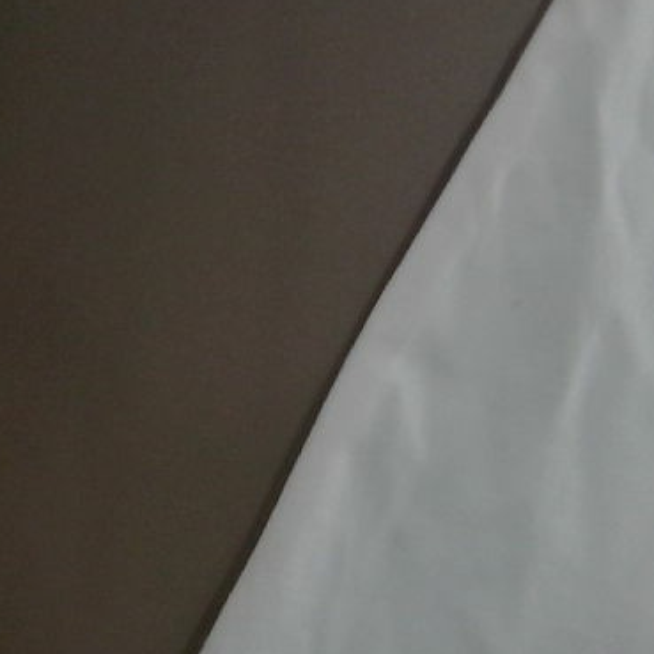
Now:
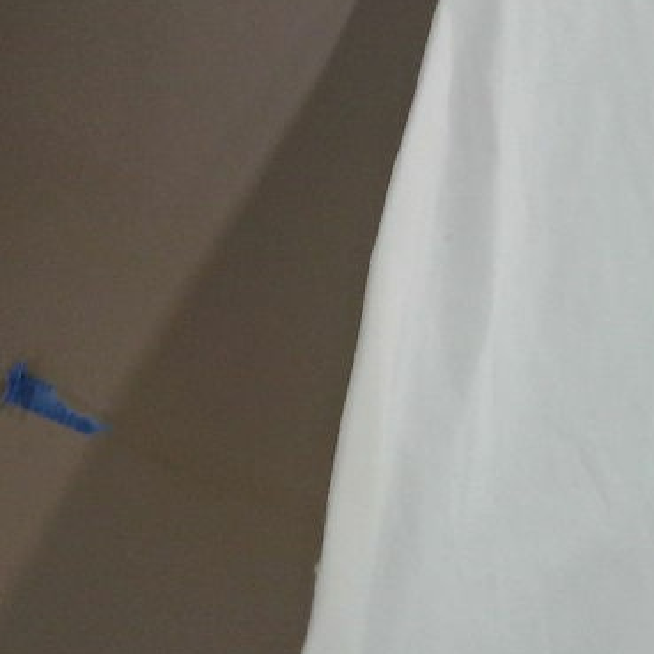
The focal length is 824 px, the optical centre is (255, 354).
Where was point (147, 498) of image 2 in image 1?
out of view
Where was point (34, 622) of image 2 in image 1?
out of view
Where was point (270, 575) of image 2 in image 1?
out of view
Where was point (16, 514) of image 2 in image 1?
out of view
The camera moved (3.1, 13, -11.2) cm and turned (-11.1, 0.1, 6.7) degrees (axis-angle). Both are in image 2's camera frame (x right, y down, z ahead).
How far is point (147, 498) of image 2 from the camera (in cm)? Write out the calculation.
In image 1: out of view, so can't triangulate
Depth by eye ≈ 27.6 cm
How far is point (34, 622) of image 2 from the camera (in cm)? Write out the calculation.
In image 1: out of view, so can't triangulate
Depth by eye ≈ 27.4 cm
